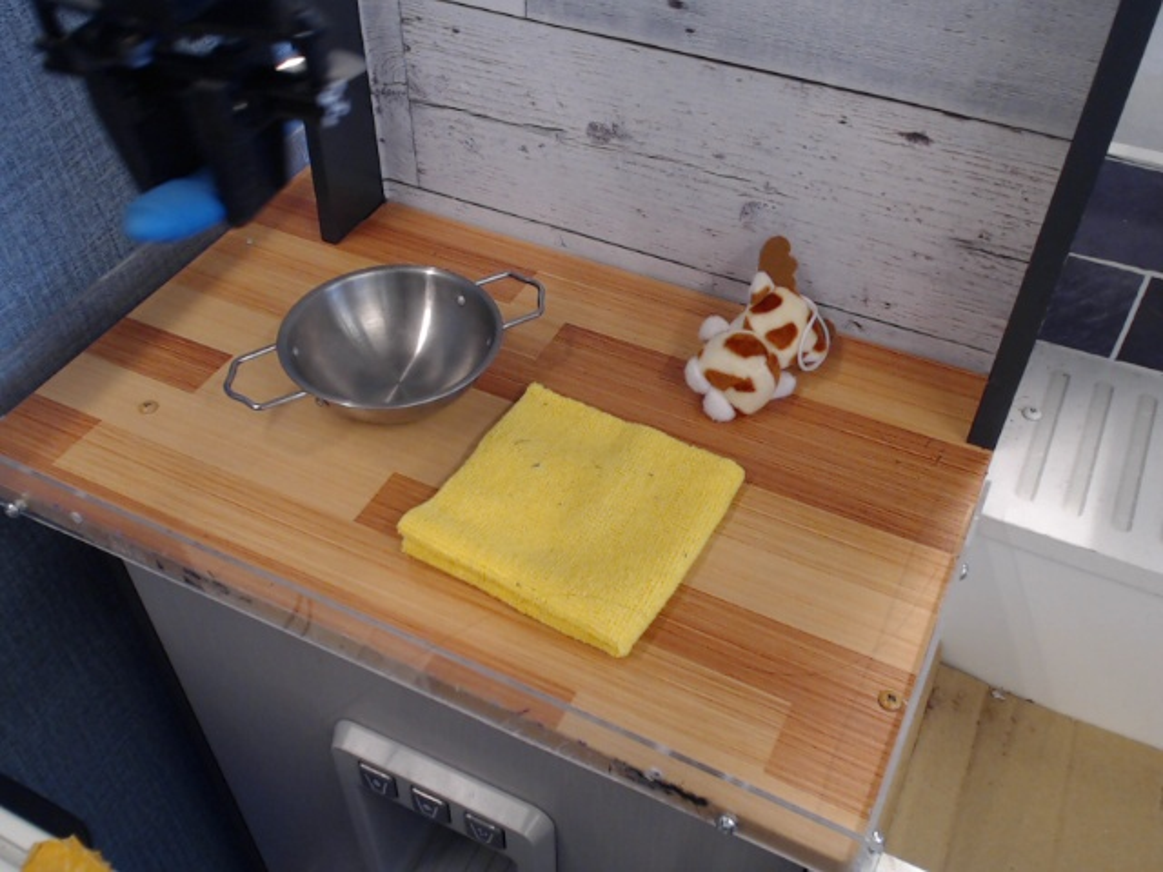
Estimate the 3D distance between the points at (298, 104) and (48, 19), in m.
0.086
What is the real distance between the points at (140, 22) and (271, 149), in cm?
5.7
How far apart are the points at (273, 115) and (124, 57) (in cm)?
5.0
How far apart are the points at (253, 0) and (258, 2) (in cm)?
0.2
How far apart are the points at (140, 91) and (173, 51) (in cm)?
1.7
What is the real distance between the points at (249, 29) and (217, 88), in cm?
2.0
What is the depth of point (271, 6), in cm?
31.4
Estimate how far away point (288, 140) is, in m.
0.351
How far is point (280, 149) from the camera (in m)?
0.354
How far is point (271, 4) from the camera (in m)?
0.315
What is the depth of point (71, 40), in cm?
33.8
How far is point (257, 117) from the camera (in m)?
0.328
